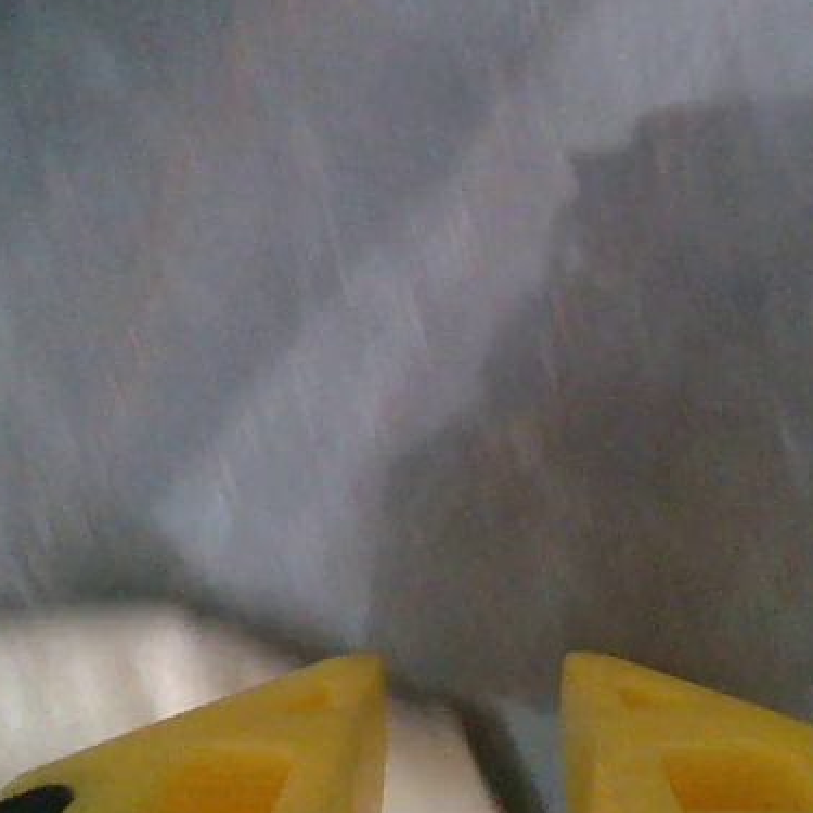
Lining up the fingers on the white cloth near 29,729 means moving them six centimetres left and three centimetres down.
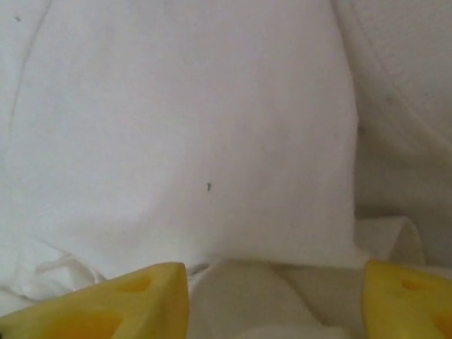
Lining up the fingers on the t-shirt near 187,68 means moving them two centimetres left and three centimetres up.
